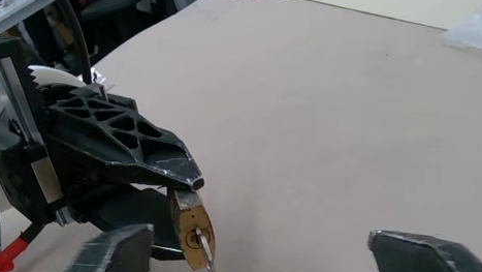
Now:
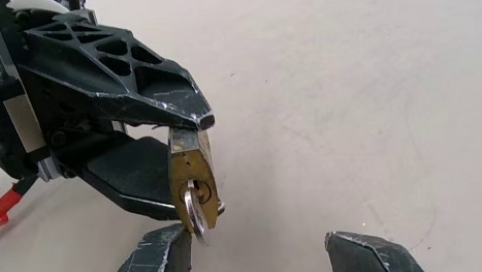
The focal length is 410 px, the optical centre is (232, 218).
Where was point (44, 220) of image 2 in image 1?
[59, 263]
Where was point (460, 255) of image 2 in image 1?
out of view
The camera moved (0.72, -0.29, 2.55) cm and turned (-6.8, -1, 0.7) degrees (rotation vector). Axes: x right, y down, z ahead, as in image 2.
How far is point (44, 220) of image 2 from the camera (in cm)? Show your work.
In image 1: (59, 263)
Lens distortion: small
Without the rotation = (59, 263) rotated by (6.8, 1, -0.7) degrees = (69, 216)
Disparity in x = 69 - 44 = 25 px
Pixels from centre = 69 - 232 = -163 px
Depth = (focal length * move right - pixels from centre * move ahead) / disparity = (410 * 0.72 - (-163) * 2.55) / 25 = (295.2 - (-415.65)) / 25 = 710.85 / 25 = 28.4 cm
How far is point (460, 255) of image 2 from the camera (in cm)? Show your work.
In image 1: out of view, so can't triangulate
Depth by eye ≈ 15.3 cm
